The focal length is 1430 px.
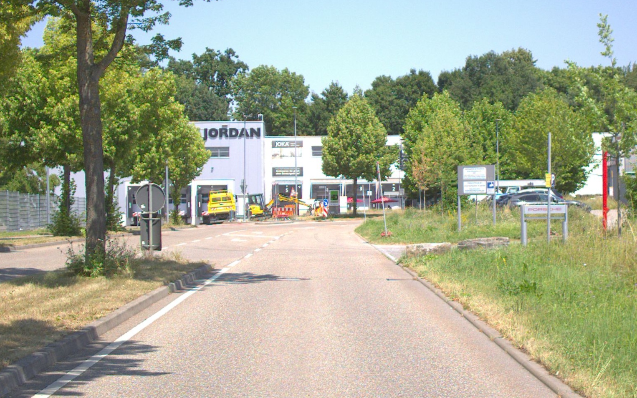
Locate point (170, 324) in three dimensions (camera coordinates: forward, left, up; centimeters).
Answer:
(1647, 169, -143)

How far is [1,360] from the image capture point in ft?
37.5

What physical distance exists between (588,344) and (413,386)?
2.13m

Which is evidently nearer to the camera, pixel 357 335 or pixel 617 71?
pixel 357 335

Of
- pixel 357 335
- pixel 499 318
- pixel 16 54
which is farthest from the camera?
pixel 16 54

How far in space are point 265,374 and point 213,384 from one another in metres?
0.65

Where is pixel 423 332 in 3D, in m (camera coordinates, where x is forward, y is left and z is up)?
(15.48, -1.14, -1.44)

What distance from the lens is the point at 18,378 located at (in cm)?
1056

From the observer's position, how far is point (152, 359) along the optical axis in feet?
42.3

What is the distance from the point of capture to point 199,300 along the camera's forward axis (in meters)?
20.2

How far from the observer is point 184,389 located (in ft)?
35.5

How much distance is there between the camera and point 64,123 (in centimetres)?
5406

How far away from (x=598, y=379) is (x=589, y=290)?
837 centimetres

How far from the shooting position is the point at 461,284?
71.7ft

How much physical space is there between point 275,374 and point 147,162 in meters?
68.9

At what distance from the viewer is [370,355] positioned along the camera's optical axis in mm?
13273

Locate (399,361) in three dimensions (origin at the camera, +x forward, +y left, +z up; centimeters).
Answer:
(1275, -72, -145)

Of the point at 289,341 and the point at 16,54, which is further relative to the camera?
the point at 16,54

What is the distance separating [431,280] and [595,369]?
46.1 feet

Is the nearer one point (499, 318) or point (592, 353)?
point (592, 353)

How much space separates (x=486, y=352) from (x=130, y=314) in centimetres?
474

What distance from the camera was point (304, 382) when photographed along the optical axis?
1124 centimetres

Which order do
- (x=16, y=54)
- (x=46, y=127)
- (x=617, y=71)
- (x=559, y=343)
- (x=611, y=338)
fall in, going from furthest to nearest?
(x=46, y=127), (x=16, y=54), (x=617, y=71), (x=559, y=343), (x=611, y=338)
